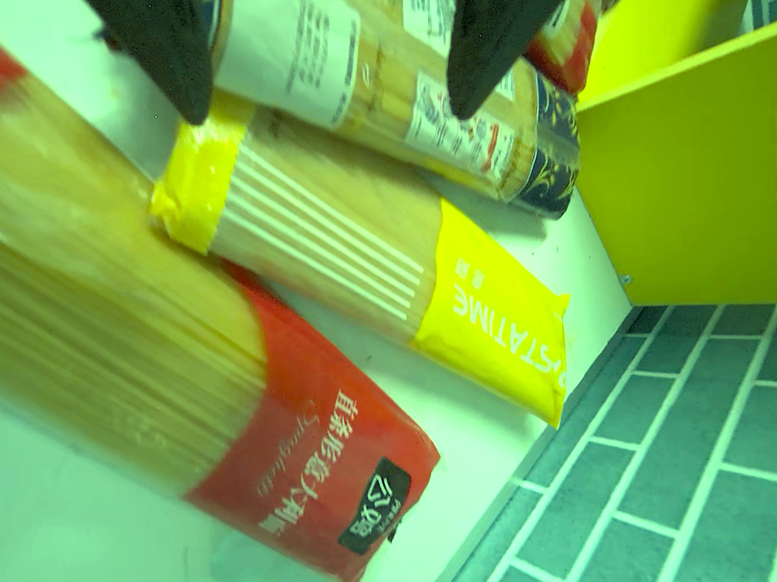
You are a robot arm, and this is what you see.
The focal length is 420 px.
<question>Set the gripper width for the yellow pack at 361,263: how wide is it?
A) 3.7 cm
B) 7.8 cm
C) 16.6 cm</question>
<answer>B) 7.8 cm</answer>
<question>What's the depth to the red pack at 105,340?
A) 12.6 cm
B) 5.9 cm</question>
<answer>A) 12.6 cm</answer>
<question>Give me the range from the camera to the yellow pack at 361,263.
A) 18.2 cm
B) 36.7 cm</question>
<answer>A) 18.2 cm</answer>
